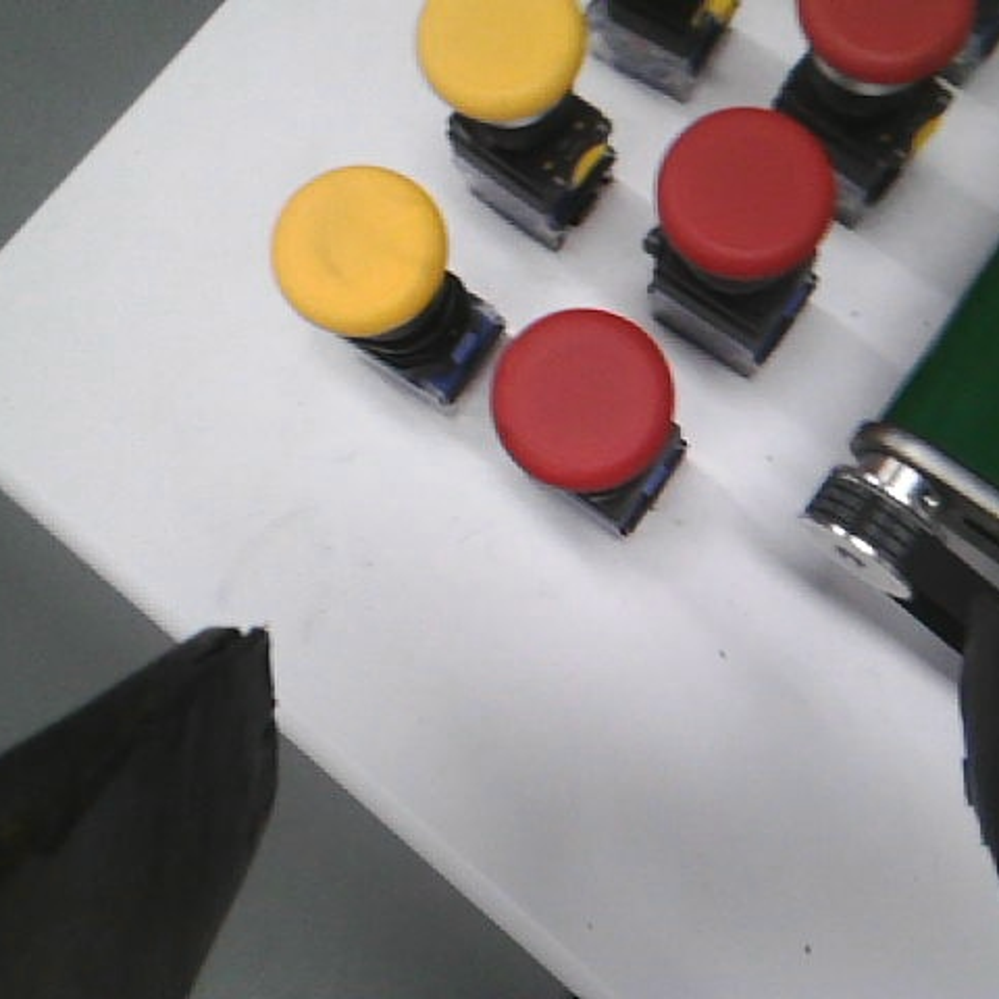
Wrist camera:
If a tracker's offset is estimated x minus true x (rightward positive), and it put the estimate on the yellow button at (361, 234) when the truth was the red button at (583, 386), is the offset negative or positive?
negative

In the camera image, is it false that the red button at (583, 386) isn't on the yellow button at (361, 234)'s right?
yes

